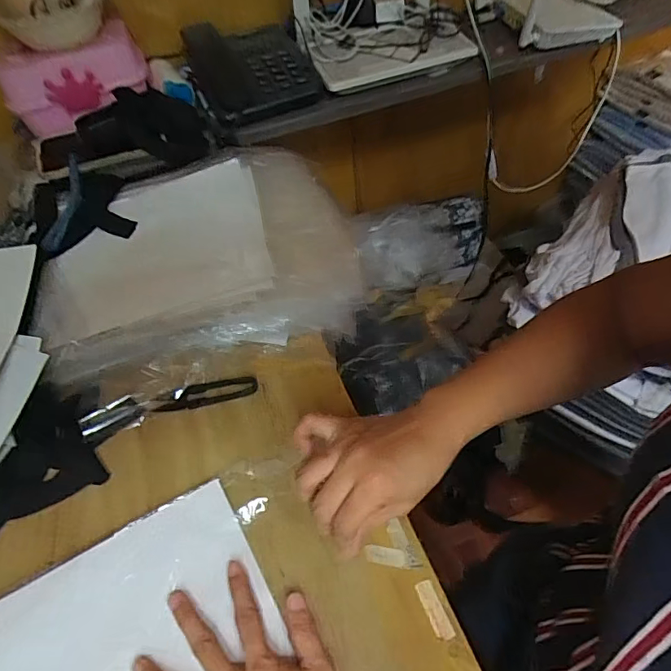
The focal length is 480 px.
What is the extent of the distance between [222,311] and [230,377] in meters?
0.065

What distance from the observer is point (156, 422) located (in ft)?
1.449

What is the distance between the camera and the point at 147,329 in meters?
0.461

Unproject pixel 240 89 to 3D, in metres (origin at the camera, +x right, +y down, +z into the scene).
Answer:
(-0.128, -0.332, 0.643)

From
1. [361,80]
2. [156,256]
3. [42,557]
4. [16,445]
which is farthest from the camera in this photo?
[361,80]

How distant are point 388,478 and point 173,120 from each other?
553 millimetres

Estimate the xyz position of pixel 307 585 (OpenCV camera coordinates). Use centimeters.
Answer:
(-2.0, 17.5, 33.6)

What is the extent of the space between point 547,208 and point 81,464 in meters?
1.185

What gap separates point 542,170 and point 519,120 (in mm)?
183

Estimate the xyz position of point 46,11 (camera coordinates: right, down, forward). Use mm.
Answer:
(-334, -375, 553)

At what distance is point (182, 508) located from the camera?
1.240ft

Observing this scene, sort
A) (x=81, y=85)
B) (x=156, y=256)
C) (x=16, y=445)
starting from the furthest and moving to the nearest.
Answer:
(x=81, y=85), (x=156, y=256), (x=16, y=445)

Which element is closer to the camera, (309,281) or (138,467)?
(138,467)

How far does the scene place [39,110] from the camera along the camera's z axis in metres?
0.597

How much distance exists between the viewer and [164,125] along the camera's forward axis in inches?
24.25

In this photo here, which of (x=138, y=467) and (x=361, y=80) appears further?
(x=361, y=80)

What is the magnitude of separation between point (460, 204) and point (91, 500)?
2.942 feet

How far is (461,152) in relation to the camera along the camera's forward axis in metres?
0.996

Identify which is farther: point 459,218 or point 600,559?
point 459,218

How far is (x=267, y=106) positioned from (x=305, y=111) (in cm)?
5.2

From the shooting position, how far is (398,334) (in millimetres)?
818

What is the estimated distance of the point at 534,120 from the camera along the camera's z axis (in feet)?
3.432

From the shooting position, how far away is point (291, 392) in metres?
0.447
